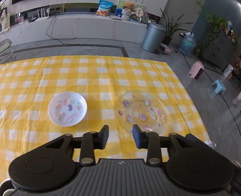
**Question:** Which has the lower depth value, the metal bin at (x=153, y=38) or the spot at (x=176, y=87)? Reply in plain English.
**Answer:** Looking at the metal bin at (x=153, y=38) and the spot at (x=176, y=87), what sits nearer the lens is the spot at (x=176, y=87).

**Question:** I need to know if the yellow checked tablecloth at (x=44, y=80) is closer than 21cm to the camera. Yes or no?
**Answer:** No

**Question:** Can you tell how far the spot at (x=114, y=57) is from the camera? Reply in plain English.
**Answer:** The z-distance from the camera to the spot at (x=114, y=57) is 43.8cm.

**Question:** What is the depth value of the spot at (x=122, y=25)? Reply in plain English.
**Answer:** The camera depth at the spot at (x=122, y=25) is 128.8cm.

**Question:** Kindly provide the distance between the metal bin at (x=153, y=38) and the yellow checked tablecloth at (x=44, y=80). Reply in plain English.
**Answer:** The straight-line distance between the metal bin at (x=153, y=38) and the yellow checked tablecloth at (x=44, y=80) is 140.6cm.

**Question:** What depth does the camera see the spot at (x=155, y=14) at? Reply in plain English.
**Answer:** The range from the camera to the spot at (x=155, y=14) is 139.7cm.

**Question:** How far is the spot at (x=142, y=15) from the spot at (x=176, y=87)? Reply in plain English.
**Answer:** Between the spot at (x=142, y=15) and the spot at (x=176, y=87), the distance is 146.7cm.

